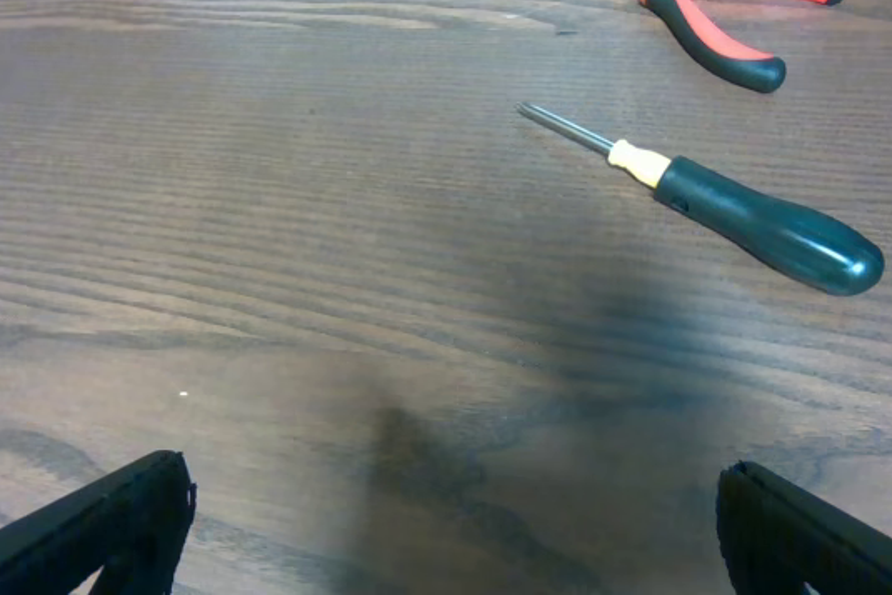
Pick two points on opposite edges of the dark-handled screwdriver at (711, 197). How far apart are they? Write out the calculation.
Actual span ≈ 15.1 cm
Edge pixels: (523, 103), (878, 281)
Span in the image = √((878 − 523)² + (281 − 103)²) = 397 px
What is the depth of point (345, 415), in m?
0.19
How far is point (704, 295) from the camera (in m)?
0.19
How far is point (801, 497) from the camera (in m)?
0.08
